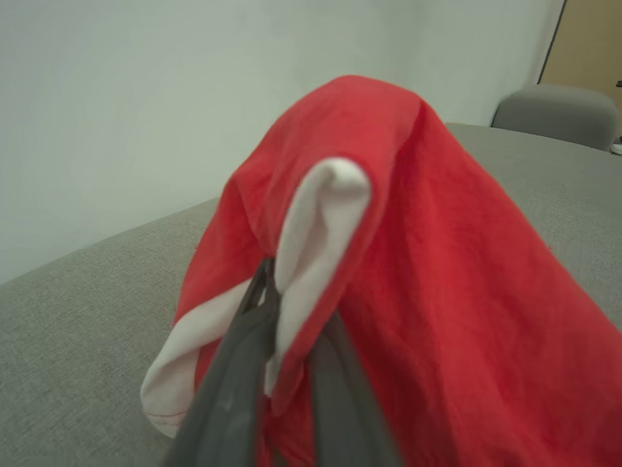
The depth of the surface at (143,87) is 12.9 inches.
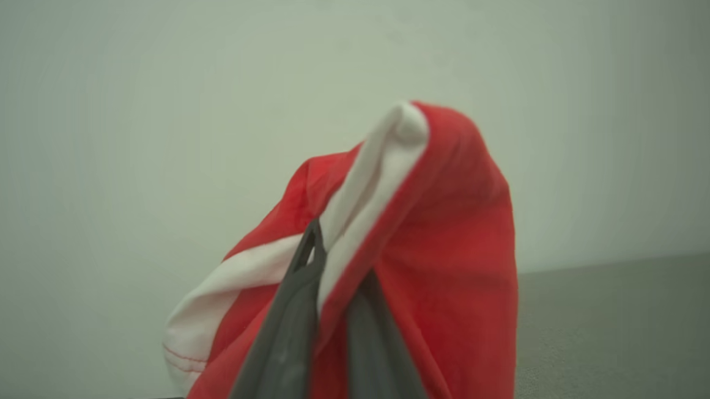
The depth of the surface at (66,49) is 17.8 inches.
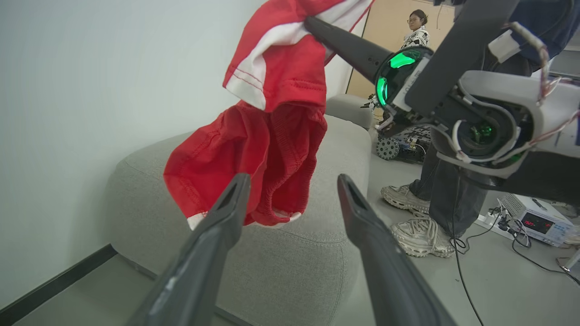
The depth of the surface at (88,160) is 17.7 inches.
